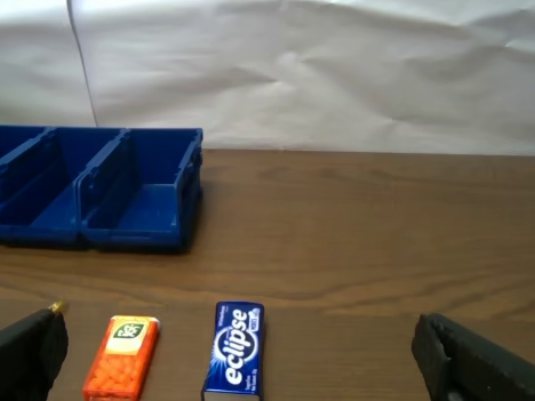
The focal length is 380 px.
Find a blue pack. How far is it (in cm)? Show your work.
Pixel: (234, 379)
Endpoints: (211, 351), (262, 352)
Apparent size = √((262 − 211)² + (352 − 351)²) = 51 px
True size ≈ 3.4 cm
Distance from the camera = focal length × true size ÷ apparent size = 380 × 3.4 ÷ 51 = 25.3 cm
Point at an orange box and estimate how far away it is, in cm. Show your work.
Pixel: (117, 374)
Endpoints: (98, 352), (148, 367)
Apparent size = √((148 − 98)² + (367 − 352)²) = 52 px
True size ≈ 3.7 cm
Distance from the camera = focal length × true size ÷ apparent size = 380 × 3.7 ÷ 52 = 27.0 cm
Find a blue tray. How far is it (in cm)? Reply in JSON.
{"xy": [29, 184], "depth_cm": 42.5}
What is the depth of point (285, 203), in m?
0.48
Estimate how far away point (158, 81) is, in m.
0.56
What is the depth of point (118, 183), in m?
0.43
